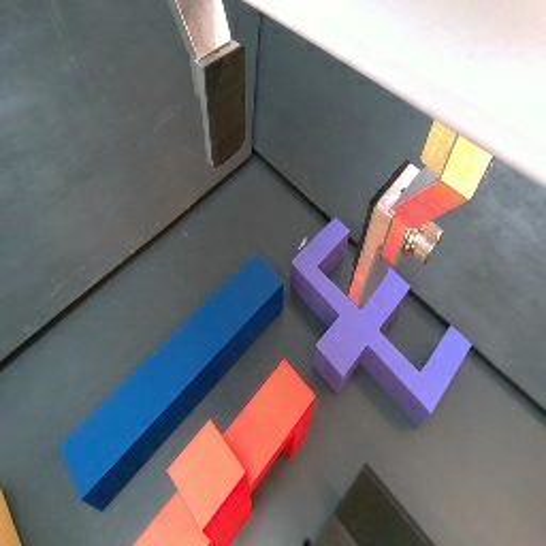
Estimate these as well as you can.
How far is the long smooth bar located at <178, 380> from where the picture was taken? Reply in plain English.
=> The long smooth bar located at <178, 380> sits about 0.265 meters away.
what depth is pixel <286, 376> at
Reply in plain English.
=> Approximately 0.234 meters.
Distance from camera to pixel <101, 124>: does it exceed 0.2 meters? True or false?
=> True
